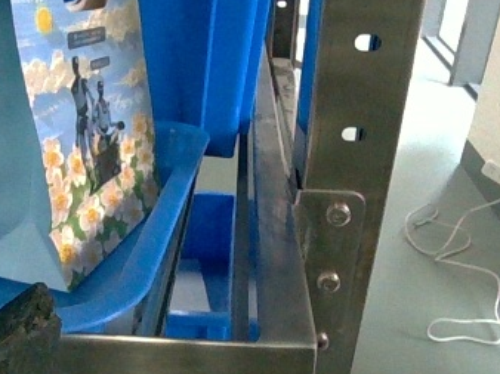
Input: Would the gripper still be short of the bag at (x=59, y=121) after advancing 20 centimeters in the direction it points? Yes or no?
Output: No
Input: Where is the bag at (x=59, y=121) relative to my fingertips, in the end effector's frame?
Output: Left by 0.098 meters, down by 0.043 meters, forward by 0.163 meters
